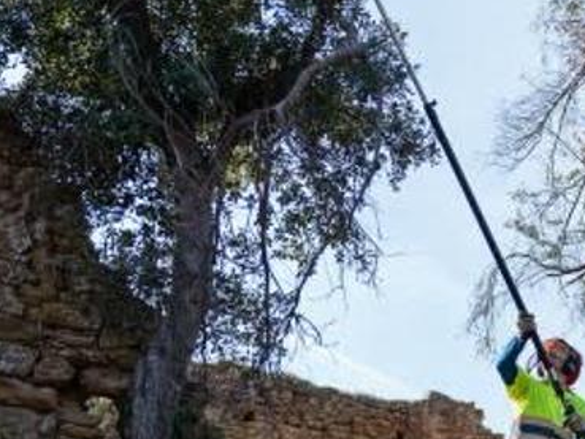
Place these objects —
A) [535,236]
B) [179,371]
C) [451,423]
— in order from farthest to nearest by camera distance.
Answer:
[451,423]
[535,236]
[179,371]

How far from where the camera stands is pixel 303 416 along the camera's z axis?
18.0 metres

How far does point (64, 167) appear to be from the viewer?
39.4 feet

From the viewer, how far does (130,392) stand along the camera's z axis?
11.8 m

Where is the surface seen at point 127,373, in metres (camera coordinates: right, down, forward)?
(-0.91, 0.85, 11.88)

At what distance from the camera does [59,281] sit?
1196 centimetres

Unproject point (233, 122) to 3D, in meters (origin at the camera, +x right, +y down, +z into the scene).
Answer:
(-0.33, -0.54, 12.00)

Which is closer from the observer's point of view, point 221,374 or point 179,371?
point 179,371

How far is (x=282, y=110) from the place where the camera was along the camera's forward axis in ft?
38.9

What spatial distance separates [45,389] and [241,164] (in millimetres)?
1769

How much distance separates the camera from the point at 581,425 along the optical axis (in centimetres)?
1160

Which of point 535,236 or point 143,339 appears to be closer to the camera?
point 143,339

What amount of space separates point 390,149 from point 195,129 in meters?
1.27

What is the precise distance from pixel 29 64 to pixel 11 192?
78 cm

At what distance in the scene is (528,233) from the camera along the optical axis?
1502cm

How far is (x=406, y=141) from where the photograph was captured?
12.7m

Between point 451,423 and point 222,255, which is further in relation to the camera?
point 451,423

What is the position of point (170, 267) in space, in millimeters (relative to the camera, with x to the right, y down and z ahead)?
(-673, 262, 11817)

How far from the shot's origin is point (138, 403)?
37.8 ft

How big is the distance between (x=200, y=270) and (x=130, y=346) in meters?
0.64

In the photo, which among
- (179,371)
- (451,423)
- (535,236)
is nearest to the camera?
(179,371)

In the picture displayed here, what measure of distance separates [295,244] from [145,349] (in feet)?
3.58

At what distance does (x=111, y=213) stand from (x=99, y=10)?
1.16 m
